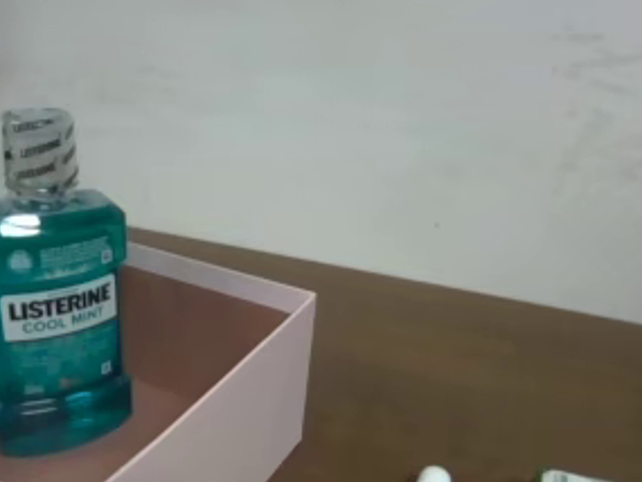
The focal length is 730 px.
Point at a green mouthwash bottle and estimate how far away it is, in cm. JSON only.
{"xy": [46, 237], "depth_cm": 33.4}
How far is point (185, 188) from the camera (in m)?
0.666
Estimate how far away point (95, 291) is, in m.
0.357
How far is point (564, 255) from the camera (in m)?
0.579
